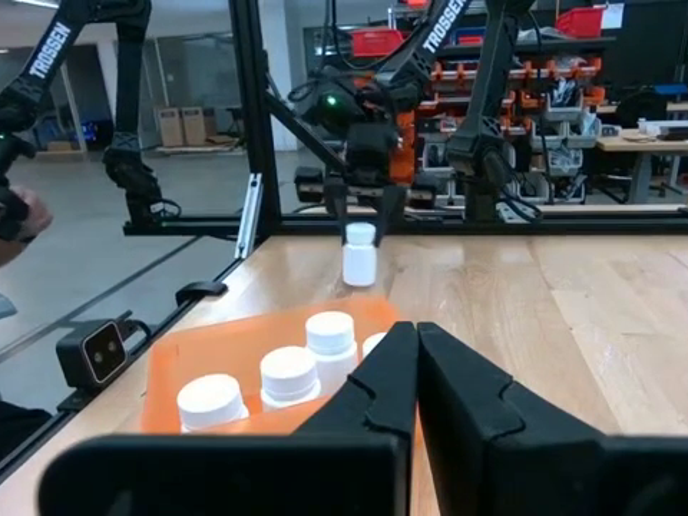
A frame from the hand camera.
What distance separates the point at x=154, y=115 from the camera? Roughly 200.5in.
closer one? the point at x=657, y=420 / the point at x=138, y=384 The point at x=657, y=420.
Would the point at x=631, y=254 be farther from the viewpoint than the point at x=7, y=23? Return a boolean. False
